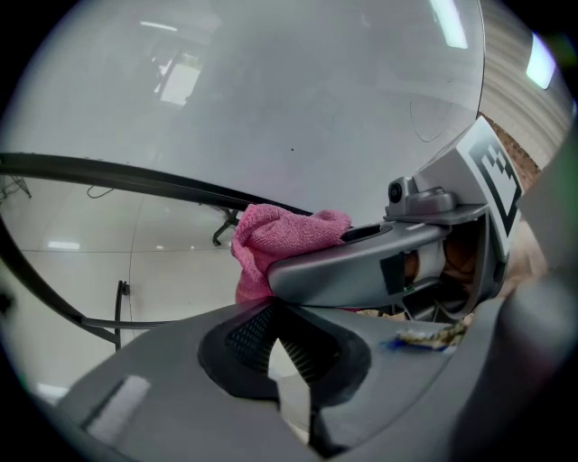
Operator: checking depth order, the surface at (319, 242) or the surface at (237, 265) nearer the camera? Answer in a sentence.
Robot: Comparing the surface at (319, 242) with the surface at (237, 265), the nearer to the camera is the surface at (319, 242).
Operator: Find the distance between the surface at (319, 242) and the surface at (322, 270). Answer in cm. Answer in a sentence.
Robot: The distance from the surface at (319, 242) to the surface at (322, 270) is 2.1 cm.
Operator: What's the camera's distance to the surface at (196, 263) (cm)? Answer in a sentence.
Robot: From where the picture was taken, the surface at (196, 263) is about 79.8 cm away.
